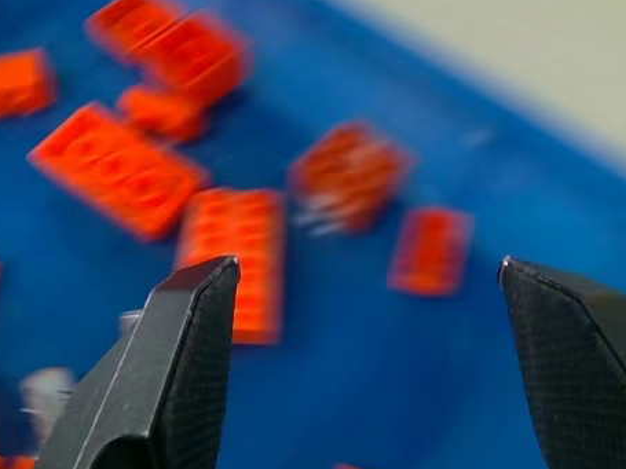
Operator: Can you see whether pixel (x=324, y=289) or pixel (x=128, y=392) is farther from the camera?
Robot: pixel (x=324, y=289)
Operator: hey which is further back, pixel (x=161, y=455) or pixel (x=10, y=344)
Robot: pixel (x=10, y=344)
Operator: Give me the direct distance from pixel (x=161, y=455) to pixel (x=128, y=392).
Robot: approx. 0.3 inches
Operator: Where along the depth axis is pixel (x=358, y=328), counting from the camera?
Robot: approx. 7.3 inches
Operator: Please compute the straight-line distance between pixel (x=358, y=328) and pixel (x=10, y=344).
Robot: approx. 4.7 inches
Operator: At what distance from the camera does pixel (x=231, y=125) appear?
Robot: approx. 8.8 inches
